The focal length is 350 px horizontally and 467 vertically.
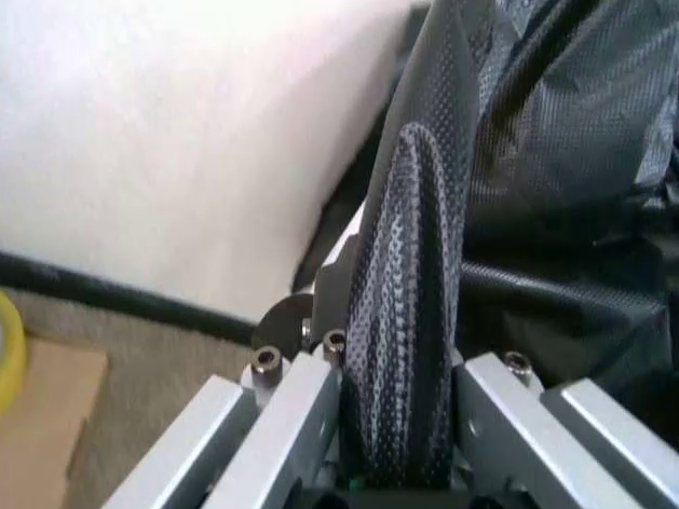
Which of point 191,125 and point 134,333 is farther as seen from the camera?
point 134,333

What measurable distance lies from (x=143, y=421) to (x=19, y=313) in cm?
19.9

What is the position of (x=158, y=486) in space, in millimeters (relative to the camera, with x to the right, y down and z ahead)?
(-32, 30, 60)

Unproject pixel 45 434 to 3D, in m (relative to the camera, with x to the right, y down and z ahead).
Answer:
(-0.326, 0.149, 0.378)

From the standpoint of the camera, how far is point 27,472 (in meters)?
0.36

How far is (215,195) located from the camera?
1.395 ft

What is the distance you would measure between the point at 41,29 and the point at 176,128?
0.12 m

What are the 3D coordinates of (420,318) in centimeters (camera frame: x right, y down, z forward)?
(2.0, 1.2, 8.4)

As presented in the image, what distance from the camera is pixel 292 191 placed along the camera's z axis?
1.417ft

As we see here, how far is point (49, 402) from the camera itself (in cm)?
39.3

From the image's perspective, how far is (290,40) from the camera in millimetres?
331

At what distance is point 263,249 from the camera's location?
0.48 m

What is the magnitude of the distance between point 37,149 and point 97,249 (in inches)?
4.70

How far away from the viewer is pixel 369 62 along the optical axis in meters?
0.35

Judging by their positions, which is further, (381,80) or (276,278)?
(276,278)

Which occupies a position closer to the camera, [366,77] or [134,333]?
[366,77]

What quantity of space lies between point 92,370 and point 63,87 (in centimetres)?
25.3

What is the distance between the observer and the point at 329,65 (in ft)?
1.14

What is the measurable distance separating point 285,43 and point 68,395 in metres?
0.39

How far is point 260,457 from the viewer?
6.3cm

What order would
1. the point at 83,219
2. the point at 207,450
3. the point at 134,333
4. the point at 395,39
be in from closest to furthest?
the point at 207,450 → the point at 395,39 → the point at 83,219 → the point at 134,333

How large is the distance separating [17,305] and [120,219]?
19.0cm

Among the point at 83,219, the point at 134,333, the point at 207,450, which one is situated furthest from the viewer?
the point at 134,333
